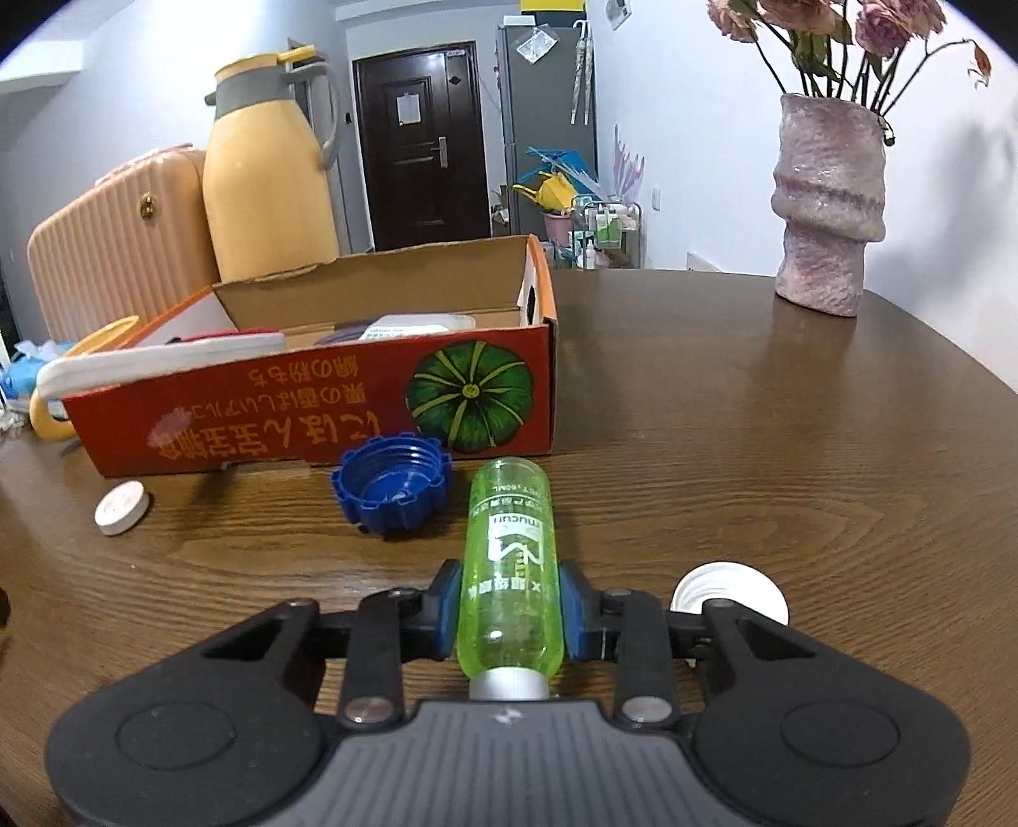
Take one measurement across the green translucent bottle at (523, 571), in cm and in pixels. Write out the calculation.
Real size: about 2.6 cm
Edge pixels: (464, 570), (558, 572)
Apparent size = sqrt((558 - 464)^2 + (572 - 570)^2) = 94 px
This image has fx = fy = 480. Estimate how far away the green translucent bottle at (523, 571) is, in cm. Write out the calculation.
Depth = focal length * real size / apparent size = 480 * 2.6 / 94 = 13.3 cm
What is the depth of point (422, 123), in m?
3.458
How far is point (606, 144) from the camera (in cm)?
210.6
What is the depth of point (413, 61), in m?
3.088
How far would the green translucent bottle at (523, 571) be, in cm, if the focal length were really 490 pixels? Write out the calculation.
Depth = focal length * real size / apparent size = 490 * 2.6 / 94 = 13.6 cm
